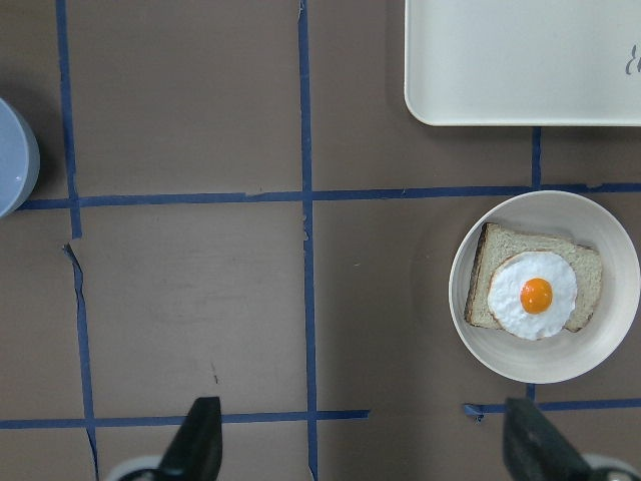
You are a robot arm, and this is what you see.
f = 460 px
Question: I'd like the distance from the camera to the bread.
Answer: ~47.0 cm.

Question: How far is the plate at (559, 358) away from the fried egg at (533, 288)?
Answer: ~9.1 cm.

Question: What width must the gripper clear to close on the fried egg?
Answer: ~9.3 cm.

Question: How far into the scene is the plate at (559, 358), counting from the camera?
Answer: ~49.3 cm.

